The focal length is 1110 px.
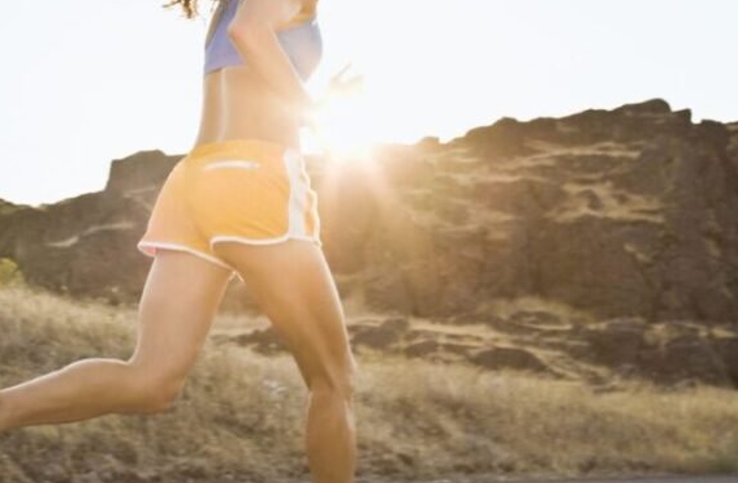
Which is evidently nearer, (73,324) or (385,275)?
(73,324)

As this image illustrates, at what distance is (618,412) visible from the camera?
17.7 meters

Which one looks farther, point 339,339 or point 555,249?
point 555,249

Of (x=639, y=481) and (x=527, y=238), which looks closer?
(x=639, y=481)

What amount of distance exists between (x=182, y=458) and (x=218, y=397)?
181cm

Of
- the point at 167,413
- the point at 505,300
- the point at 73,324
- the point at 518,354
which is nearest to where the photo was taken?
the point at 167,413

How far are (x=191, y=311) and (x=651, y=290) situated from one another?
7466 cm

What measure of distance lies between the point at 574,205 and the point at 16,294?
70.2 meters

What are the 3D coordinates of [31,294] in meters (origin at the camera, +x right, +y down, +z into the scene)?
(-4.32, 0.69, 13.94)

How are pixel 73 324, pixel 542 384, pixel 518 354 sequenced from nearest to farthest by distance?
pixel 73 324 < pixel 542 384 < pixel 518 354

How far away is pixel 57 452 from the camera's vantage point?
7.85 meters

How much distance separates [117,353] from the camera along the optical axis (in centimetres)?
1203

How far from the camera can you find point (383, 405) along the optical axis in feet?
42.0

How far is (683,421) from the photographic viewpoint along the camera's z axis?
18.8 meters

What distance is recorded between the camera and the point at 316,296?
309 centimetres

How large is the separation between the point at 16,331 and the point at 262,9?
8841 mm

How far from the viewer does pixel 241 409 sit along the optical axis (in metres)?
10.4

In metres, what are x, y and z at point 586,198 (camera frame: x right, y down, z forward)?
(15.55, -3.14, 81.27)

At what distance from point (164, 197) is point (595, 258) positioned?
74638 millimetres

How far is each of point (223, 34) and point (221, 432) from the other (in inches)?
271

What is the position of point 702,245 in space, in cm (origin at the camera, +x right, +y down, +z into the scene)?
(2270, 19, 7829)

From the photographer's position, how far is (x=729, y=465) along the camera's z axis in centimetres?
1443

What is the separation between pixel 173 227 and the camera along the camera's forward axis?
10.4ft
